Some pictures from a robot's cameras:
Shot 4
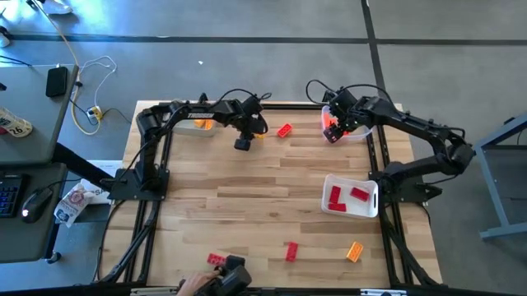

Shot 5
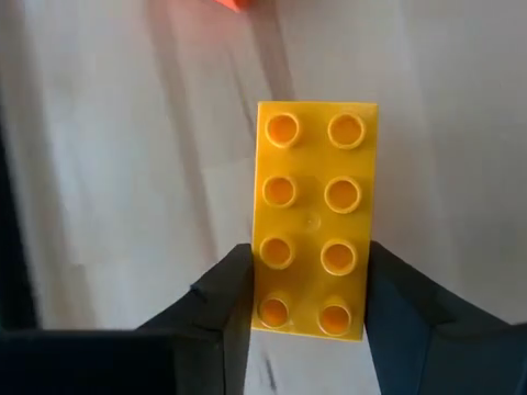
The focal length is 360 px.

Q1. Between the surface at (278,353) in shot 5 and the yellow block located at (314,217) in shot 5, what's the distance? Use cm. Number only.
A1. 7.8

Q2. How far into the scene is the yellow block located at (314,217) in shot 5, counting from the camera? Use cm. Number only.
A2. 9.1

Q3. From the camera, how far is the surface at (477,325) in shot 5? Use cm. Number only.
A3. 6.0

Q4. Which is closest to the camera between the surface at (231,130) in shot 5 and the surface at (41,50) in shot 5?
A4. surface at (231,130) in shot 5

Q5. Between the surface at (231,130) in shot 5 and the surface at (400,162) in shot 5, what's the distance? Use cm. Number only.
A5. 6.8

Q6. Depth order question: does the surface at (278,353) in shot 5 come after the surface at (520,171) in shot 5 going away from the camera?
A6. yes

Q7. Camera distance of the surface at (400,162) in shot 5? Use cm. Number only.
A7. 12.9

